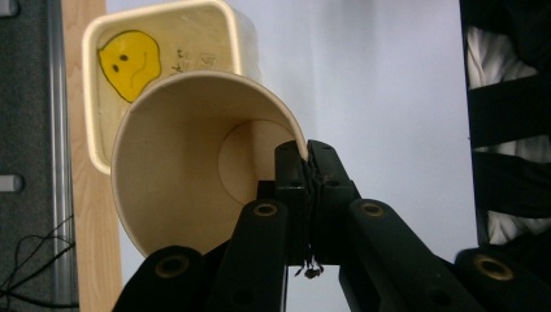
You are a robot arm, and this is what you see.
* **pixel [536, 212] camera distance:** 34.5 cm
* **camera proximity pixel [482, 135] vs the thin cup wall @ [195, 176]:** The thin cup wall @ [195, 176]
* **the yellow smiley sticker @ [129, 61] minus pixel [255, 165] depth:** 11.5 cm
